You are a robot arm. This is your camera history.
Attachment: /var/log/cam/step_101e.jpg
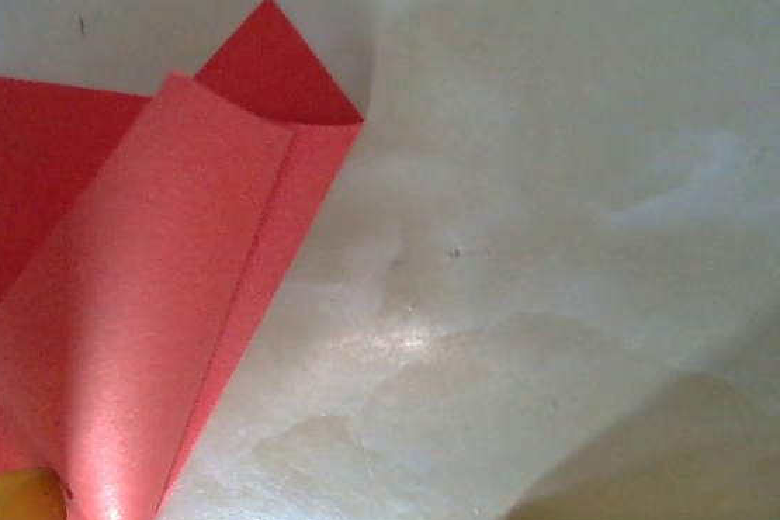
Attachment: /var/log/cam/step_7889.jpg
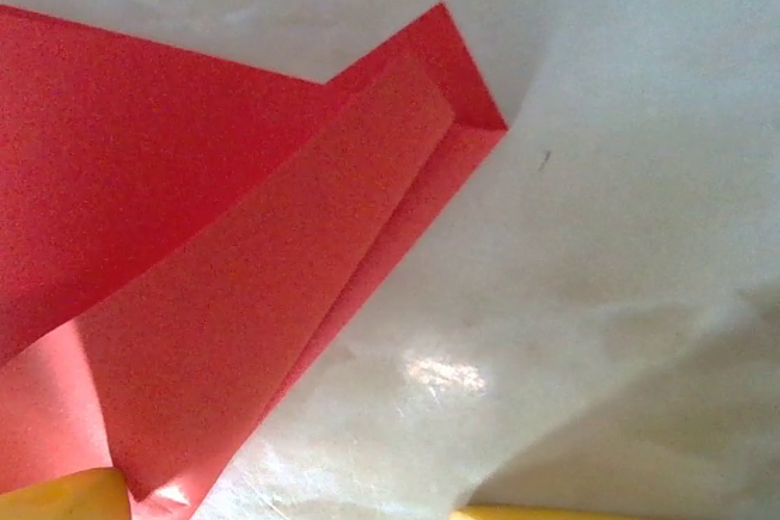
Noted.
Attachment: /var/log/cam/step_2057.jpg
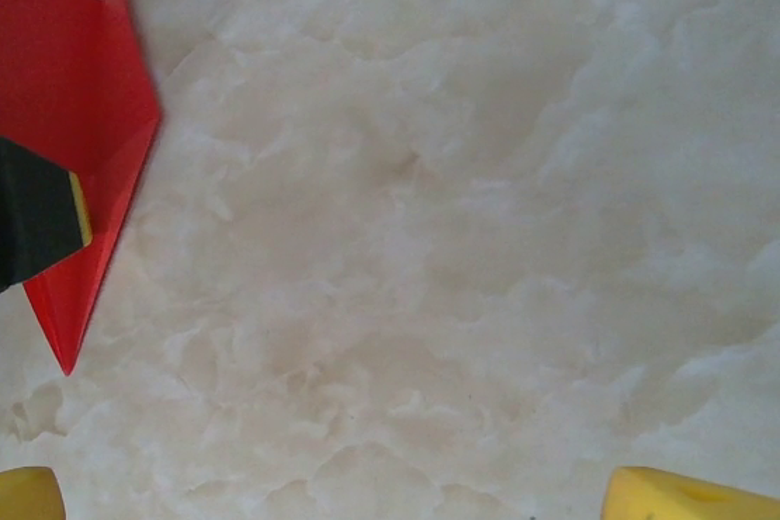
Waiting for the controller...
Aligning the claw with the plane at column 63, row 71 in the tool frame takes 5 inches left and 2 inches up.
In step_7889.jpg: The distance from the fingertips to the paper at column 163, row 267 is 2 inches.
